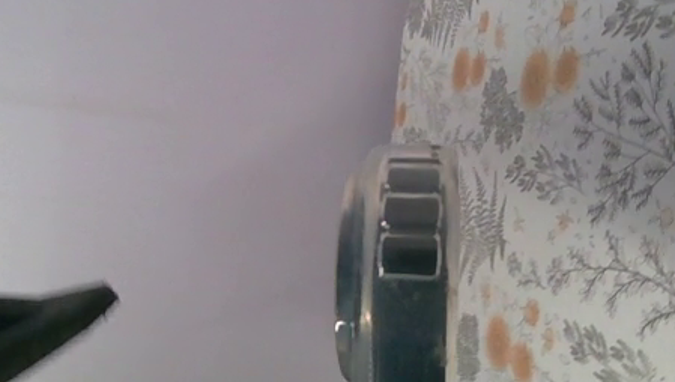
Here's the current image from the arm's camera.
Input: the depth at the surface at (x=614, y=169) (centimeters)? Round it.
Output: 35
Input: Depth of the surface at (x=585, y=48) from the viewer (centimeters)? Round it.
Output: 39
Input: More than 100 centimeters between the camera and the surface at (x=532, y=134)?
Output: no
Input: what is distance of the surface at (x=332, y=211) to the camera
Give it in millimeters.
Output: 860
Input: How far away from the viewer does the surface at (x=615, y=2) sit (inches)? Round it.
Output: 14
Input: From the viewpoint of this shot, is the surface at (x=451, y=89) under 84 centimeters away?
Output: yes
